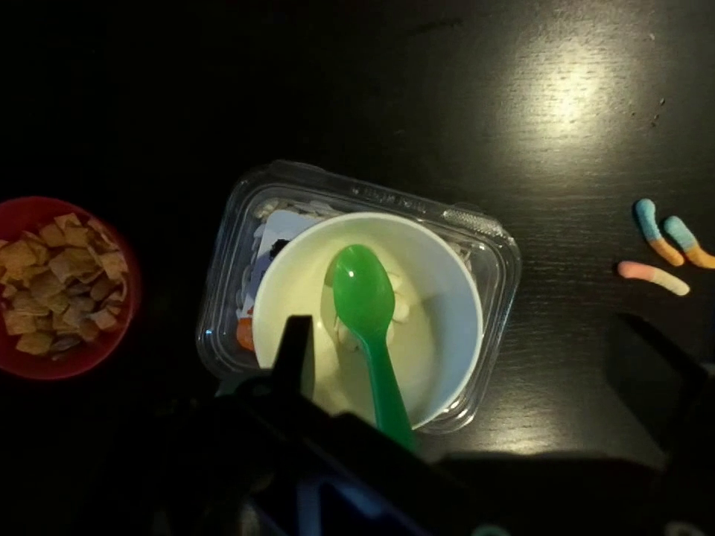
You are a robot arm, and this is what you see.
The camera sees point (424, 287) at a depth of 310 mm.
The distance separating point (506, 440) and point (347, 165) is roughly 238 mm.
By my estimate, point (379, 365) is 283 mm from the camera.
